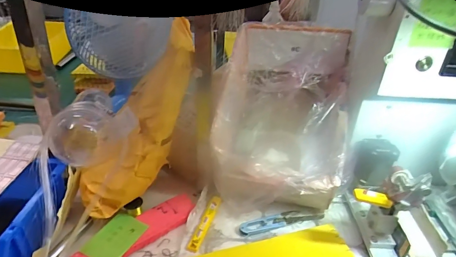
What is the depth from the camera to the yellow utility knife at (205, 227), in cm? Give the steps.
Opposite edges: (218, 195), (190, 251)
Physical size parallel to the image plane: about 8.8 cm
Apparent size = sqrt((218 - 190)^2 + (251 - 195)^2) = 63 px
Focal length: about 340 px
Depth = focal length * physical size / apparent size = 340 * 8.8 / 63 = 47.5 cm
